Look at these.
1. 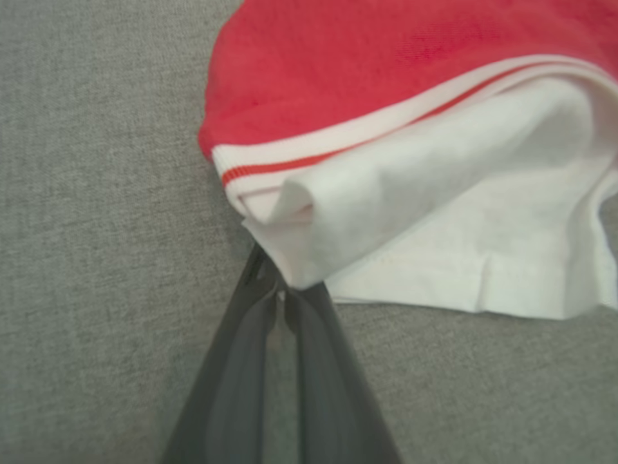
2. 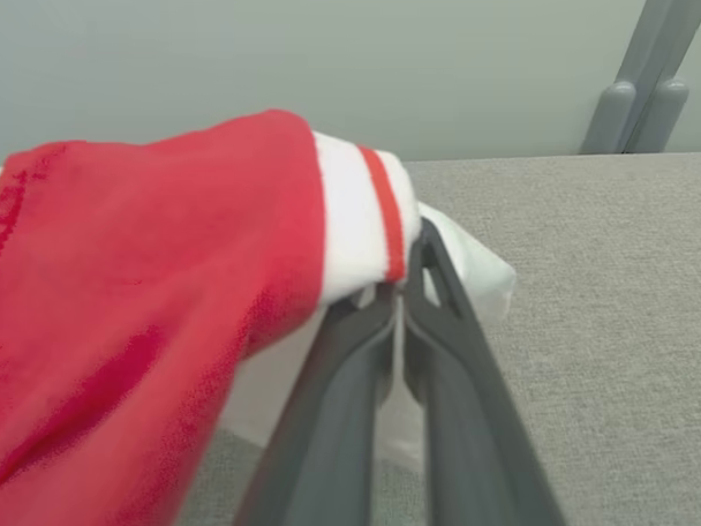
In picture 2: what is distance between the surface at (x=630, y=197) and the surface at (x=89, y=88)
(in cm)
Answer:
54 cm
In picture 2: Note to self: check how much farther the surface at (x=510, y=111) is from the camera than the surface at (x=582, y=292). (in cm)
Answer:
36 cm
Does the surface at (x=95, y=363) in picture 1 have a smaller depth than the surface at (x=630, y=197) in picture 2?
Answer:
yes
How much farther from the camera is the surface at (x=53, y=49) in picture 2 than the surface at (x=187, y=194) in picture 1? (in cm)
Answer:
46 cm
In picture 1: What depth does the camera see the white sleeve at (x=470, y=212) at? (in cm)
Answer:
11 cm
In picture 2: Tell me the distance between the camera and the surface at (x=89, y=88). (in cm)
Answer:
60 cm
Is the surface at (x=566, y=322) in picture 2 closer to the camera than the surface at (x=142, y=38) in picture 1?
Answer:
no
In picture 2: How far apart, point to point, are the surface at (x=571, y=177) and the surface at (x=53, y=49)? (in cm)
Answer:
52 cm
